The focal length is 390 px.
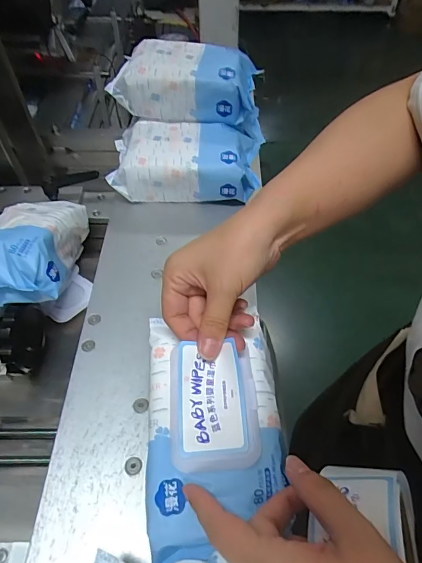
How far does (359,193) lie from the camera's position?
32.8 centimetres

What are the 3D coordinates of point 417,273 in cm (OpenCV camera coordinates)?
(84.6, -3.3, 155.5)

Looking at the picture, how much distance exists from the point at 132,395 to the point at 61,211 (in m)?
0.222

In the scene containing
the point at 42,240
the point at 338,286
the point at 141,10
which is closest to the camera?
the point at 42,240

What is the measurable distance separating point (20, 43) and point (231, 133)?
42.4 cm

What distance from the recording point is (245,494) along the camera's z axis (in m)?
0.253

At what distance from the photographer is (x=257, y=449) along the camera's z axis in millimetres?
262

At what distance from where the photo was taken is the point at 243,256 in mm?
284

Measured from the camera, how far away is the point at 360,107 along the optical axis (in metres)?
0.344

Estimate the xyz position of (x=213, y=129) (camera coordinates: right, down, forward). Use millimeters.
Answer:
(3, -196, 500)

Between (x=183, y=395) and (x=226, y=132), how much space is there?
35.0cm

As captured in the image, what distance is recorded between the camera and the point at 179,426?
0.895 ft

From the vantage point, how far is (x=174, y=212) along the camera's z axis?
52.4 cm

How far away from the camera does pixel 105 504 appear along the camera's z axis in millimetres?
305

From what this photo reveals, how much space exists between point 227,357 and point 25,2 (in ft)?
2.065

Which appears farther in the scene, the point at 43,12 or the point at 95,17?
the point at 95,17

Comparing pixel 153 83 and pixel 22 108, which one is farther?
pixel 22 108

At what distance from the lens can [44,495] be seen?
30.8cm

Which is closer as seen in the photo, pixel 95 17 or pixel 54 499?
pixel 54 499

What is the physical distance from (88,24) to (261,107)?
6.194ft

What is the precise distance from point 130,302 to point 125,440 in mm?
143

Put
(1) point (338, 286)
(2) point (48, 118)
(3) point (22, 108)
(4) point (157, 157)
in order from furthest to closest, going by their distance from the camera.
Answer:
(1) point (338, 286) > (2) point (48, 118) > (3) point (22, 108) > (4) point (157, 157)

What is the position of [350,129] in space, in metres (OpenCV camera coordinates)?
(0.122, -0.133, 0.333)
